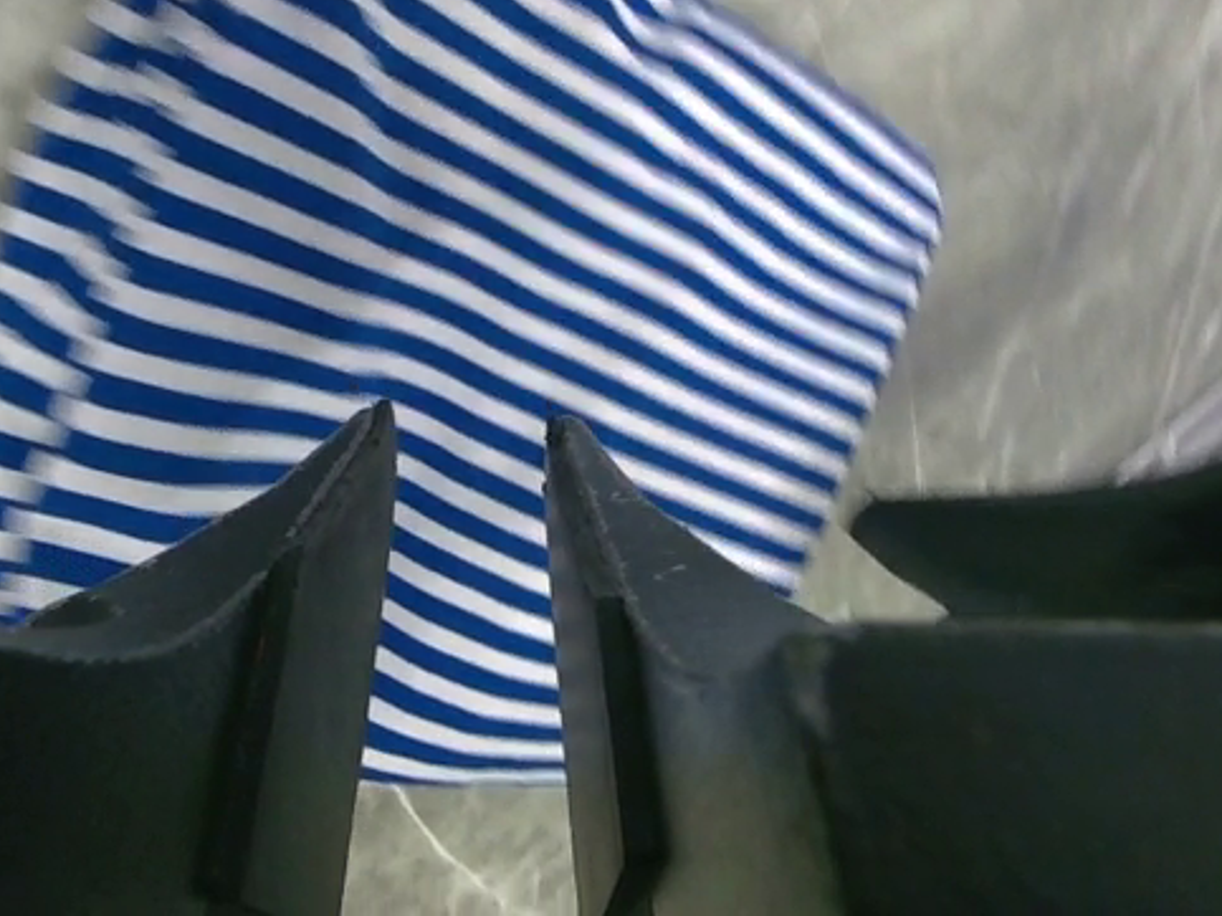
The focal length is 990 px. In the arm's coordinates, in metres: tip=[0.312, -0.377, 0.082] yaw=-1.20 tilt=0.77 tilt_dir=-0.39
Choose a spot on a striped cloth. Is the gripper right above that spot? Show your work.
Striped cloth: at (395, 132)
Spot straight below the gripper: (315, 317)
Error right in the picture: about 0.018 m
Error up in the picture: about 0.035 m
Picture right, in the arm's axes = (cos(yaw), sin(yaw)) = (cos(-1.20), sin(-1.20)) = (0.362, -0.932)
Picture up, in the arm's axes = (-sin(yaw), cos(yaw)) = (0.932, 0.362)
Move = error right * picture right + error up * picture up = 0.018 * (0.362, -0.932) + 0.035 * (0.932, 0.362) = (0.039, -0.004) m
Target = tip + move = (0.312, -0.377) + (0.039, -0.004) = (0.351, -0.381) m
Distance to move = sqrt(0.039^2 + (-0.004)^2) = 0.039 m
Lined up (within 0.02 m)? 0.039 >= 0.02, so no
